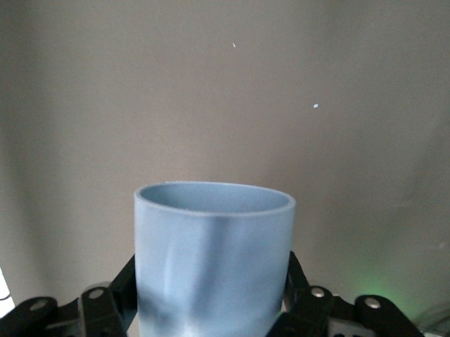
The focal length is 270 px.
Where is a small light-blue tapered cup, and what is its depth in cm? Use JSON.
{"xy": [213, 241], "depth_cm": 10.2}
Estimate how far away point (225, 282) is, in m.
0.11
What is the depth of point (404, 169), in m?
0.48
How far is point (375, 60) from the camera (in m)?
0.40
